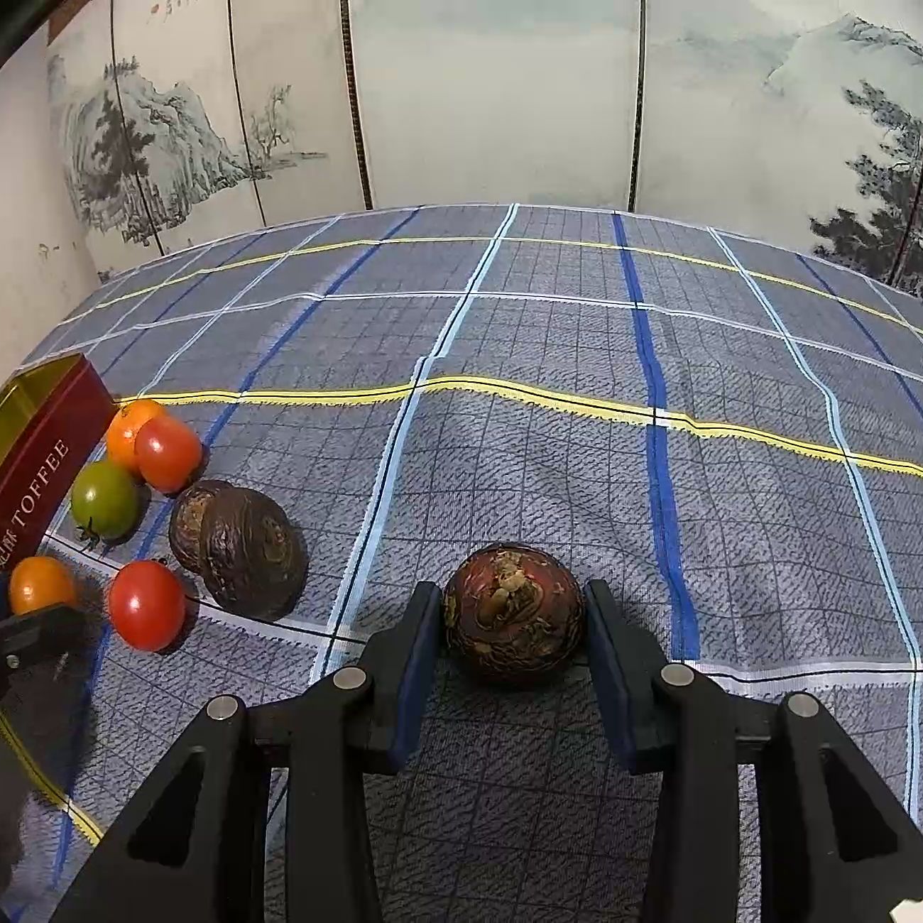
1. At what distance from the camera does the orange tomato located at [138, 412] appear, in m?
About 0.152 m
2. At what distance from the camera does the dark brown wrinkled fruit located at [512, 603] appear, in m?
About 0.103 m
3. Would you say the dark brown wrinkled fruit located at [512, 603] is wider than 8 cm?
No
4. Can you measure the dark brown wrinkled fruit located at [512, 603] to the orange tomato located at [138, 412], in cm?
About 19.6 cm
